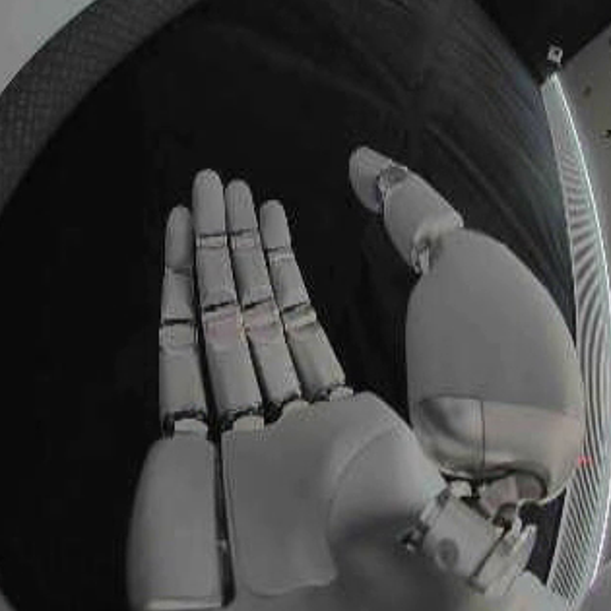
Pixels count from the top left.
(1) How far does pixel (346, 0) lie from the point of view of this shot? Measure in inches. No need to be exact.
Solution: 20 in
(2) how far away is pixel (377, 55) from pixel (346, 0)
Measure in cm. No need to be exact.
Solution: 17 cm
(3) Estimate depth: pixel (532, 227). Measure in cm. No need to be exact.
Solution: 75 cm
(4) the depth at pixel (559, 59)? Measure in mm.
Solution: 734 mm
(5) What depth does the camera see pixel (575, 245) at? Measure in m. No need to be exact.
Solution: 0.86 m
